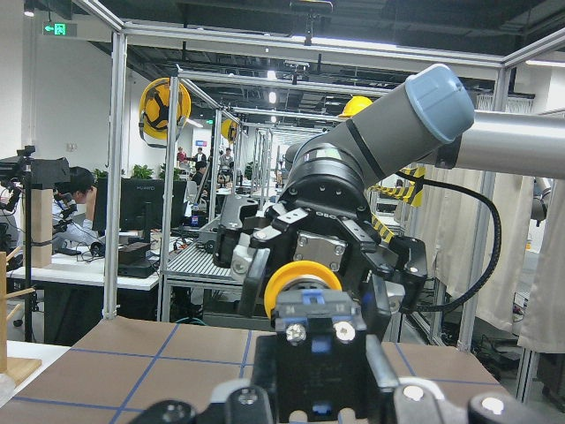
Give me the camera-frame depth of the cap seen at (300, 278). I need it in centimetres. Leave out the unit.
19.3
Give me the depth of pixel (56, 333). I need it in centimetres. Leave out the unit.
209.6
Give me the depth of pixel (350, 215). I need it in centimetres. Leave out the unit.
29.5
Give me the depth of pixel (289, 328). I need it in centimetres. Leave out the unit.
13.6
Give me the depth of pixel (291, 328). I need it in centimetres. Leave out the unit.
13.6
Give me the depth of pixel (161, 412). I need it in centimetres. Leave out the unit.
10.7
